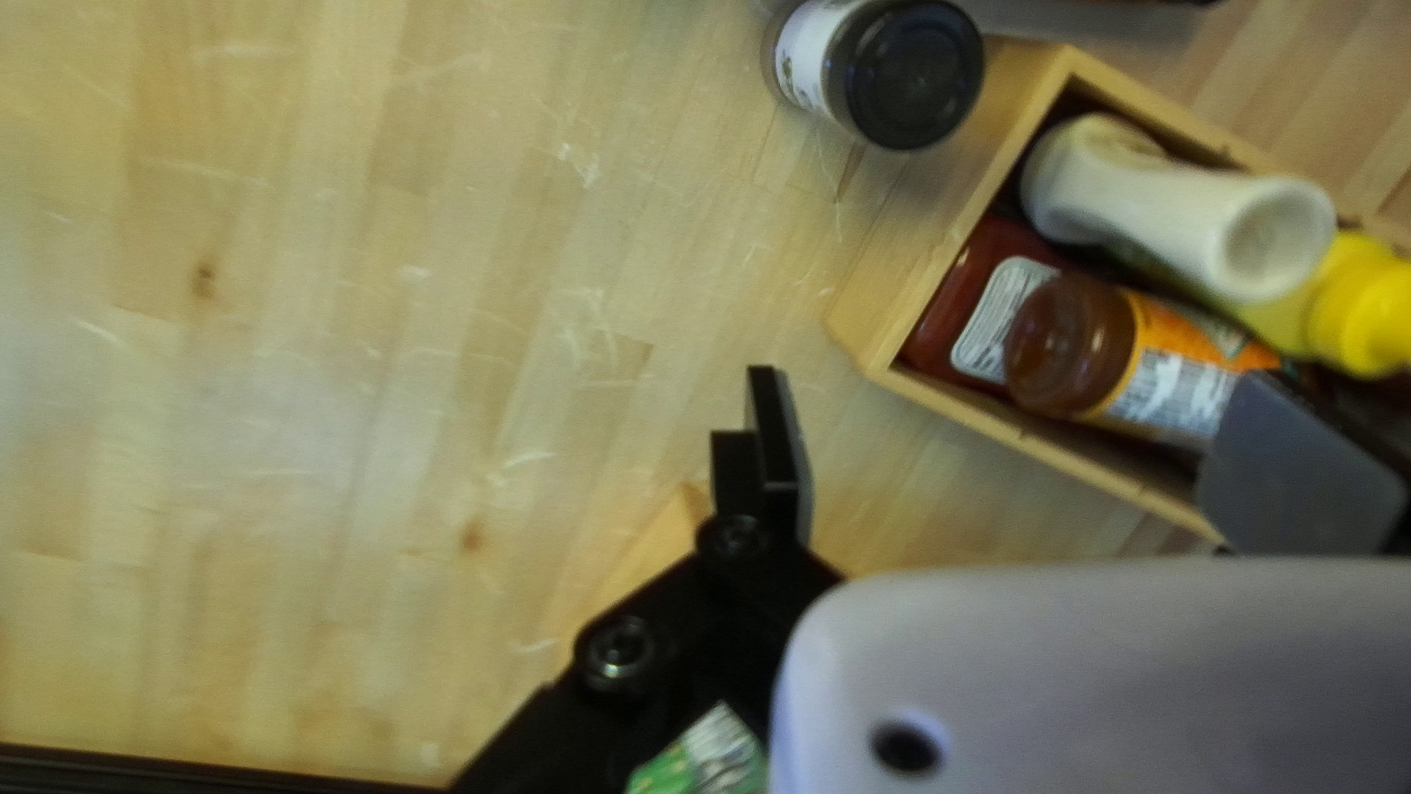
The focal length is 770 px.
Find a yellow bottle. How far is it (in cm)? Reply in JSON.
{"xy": [1340, 320], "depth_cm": 26.1}
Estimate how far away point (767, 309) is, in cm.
37.8
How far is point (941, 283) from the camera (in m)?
0.319
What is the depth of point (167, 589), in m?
0.393
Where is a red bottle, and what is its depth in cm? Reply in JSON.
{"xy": [1007, 263], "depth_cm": 32.2}
